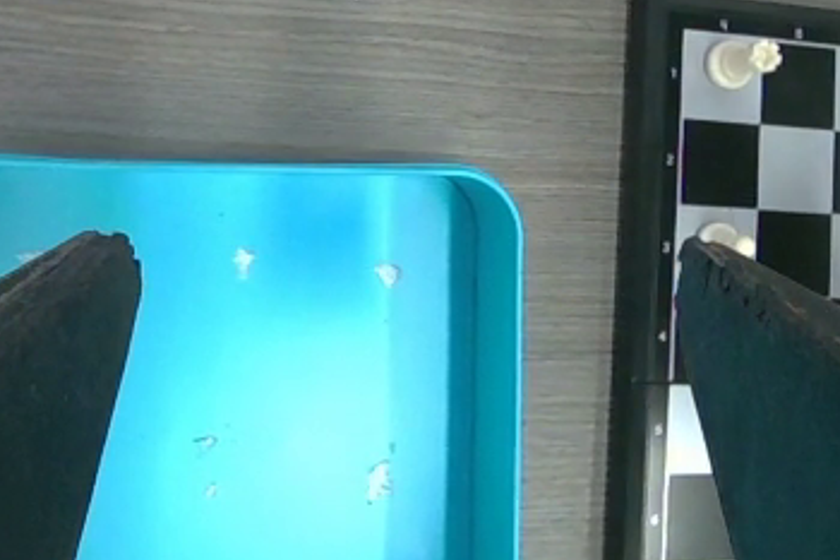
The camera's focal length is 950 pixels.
Operator: Would pulling the white pawn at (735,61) to the right bring it closer to the centre of the photo?
A: yes
B: no
Robot: B
Operator: Which half, bottom or top, does the white pawn occupy after the frame is given a three-quarter turn anticlockwise?
A: top
B: bottom
Robot: B
